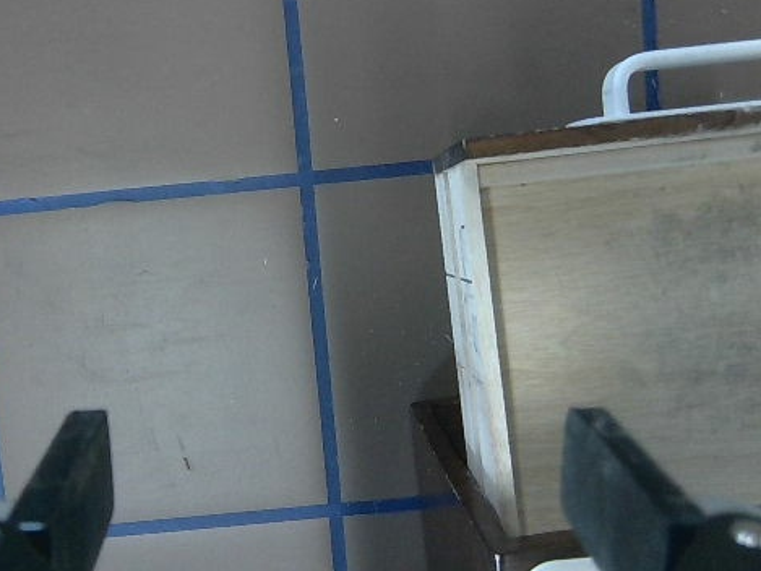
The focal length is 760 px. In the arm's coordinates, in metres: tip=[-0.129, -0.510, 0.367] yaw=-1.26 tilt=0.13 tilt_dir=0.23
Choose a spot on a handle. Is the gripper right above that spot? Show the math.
Handle: pixel (646, 57)
Going straight down, the gripper lands at: (306, 250)
Gap right in the image ≈ 0.163 m
Gap up in the image ≈ 0.104 m
Image right, in the arm's axes = (cos(yaw), sin(yaw)) = (cos(-1.26), sin(-1.26)) = (0.306, -0.952)
Image up, in the arm's axes = (-sin(yaw), cos(yaw)) = (0.952, 0.306)
Move = gap right × image right + gap up × image up = 0.163 × (0.306, -0.952) + 0.104 × (0.952, 0.306) = (0.149, -0.123) m
Goal = tip + move = (-0.129, -0.510) + (0.149, -0.123) = (0.020, -0.633) m
Distance to move = √(0.149² + (-0.123)²) = 0.193 m
Lined up (within 0.02 m)? 0.193 ≥ 0.02, so no
